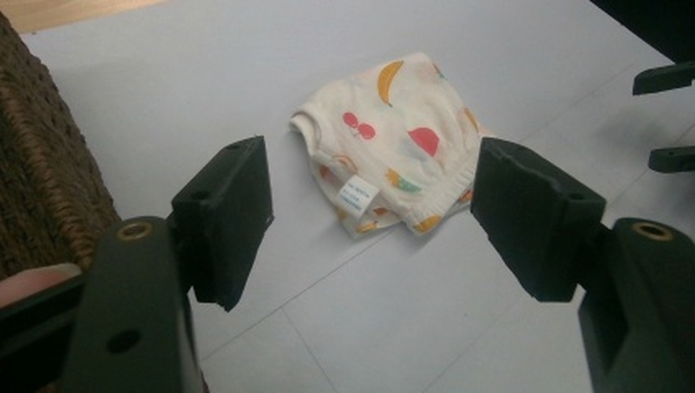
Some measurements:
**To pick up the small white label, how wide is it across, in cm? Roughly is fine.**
~2 cm

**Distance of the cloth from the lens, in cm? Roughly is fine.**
~30 cm

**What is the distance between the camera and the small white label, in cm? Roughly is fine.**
~23 cm

